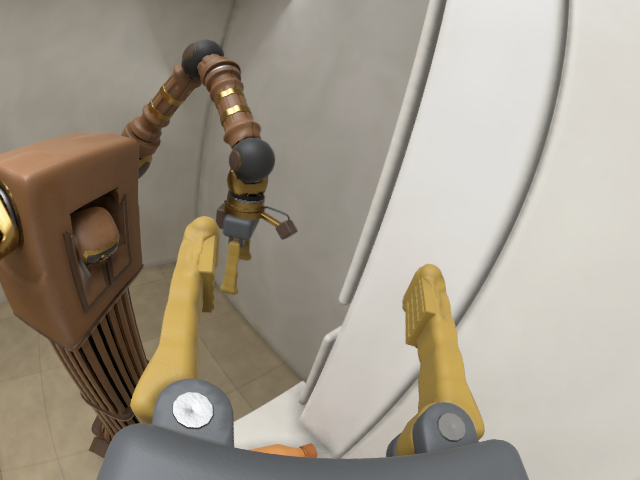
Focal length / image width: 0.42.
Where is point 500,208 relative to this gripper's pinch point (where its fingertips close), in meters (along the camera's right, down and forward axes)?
(0.169, -0.042, 0.073)

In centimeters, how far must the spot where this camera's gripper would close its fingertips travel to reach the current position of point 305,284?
126.5

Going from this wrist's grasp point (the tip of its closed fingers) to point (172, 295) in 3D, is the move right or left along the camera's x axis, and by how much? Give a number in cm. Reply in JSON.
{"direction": "left", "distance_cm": 4.8}

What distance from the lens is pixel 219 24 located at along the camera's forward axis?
1.478m

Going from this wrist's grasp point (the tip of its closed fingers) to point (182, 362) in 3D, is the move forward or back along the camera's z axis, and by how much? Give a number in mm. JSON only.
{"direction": "back", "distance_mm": 78}

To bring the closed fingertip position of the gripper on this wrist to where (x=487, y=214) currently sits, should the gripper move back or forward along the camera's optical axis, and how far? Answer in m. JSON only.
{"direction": "forward", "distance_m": 0.083}

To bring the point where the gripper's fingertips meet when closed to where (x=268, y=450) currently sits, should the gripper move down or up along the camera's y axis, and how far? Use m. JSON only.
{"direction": "down", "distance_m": 0.388}

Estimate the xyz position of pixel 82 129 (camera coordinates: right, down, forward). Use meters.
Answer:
(-1.602, -0.746, 1.186)

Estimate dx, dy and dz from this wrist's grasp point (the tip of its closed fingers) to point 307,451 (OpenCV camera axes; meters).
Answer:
(-0.024, 0.412, 0.284)

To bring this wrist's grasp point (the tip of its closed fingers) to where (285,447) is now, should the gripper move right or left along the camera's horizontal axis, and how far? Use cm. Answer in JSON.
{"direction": "left", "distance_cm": 6.7}

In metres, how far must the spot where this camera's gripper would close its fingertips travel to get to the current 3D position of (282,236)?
0.294

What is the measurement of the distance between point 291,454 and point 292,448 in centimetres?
2.0

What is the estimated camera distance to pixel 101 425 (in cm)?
70.1

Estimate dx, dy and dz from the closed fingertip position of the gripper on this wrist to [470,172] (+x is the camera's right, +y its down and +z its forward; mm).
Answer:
(145, -77, 87)

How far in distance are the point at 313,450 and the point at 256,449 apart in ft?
0.378

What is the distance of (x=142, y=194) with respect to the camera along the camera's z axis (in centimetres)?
176.9

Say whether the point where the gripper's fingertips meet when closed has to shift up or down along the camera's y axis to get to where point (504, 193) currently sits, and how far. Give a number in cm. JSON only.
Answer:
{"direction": "up", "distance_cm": 5.5}

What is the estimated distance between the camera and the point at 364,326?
1.131 feet

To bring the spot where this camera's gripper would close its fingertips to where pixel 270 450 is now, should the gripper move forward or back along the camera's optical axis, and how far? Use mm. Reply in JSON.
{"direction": "forward", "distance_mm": 257}

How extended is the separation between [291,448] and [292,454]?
1.7 cm
